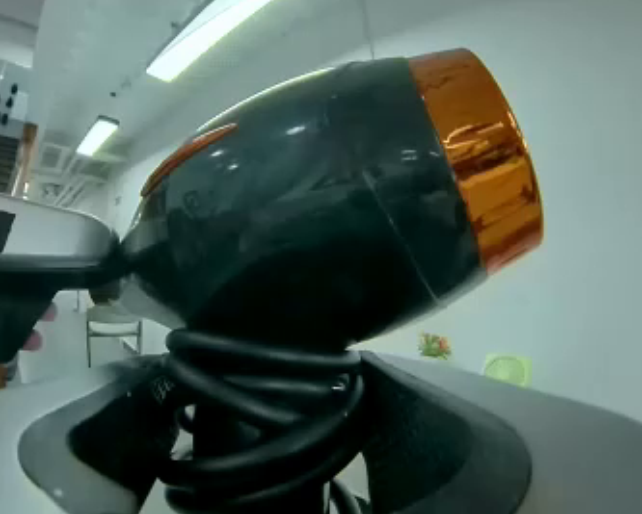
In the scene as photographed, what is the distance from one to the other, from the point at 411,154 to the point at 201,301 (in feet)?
0.25

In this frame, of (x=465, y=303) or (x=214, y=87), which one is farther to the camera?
(x=214, y=87)

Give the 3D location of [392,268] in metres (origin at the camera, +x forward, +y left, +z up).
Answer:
(0.082, -0.020, -0.003)

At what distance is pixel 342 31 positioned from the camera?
1264 millimetres

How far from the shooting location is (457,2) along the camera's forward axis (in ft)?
3.03

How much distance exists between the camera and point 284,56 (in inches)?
59.29

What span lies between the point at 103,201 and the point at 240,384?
4955 millimetres

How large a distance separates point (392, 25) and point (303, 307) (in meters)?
1.51

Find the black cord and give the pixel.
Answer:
[265, 470]

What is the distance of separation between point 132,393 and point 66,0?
2045 mm

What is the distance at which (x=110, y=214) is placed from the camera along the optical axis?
342.0 cm

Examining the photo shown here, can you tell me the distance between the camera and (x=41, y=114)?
1.83 metres

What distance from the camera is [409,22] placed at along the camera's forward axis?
105.7cm

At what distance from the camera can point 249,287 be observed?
0.08 metres

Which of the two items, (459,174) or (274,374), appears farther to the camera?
(274,374)

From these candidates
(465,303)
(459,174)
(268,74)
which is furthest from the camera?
(268,74)

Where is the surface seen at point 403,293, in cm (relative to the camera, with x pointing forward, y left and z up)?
(8.6, -2.4, -1.1)

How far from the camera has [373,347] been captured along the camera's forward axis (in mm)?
1197
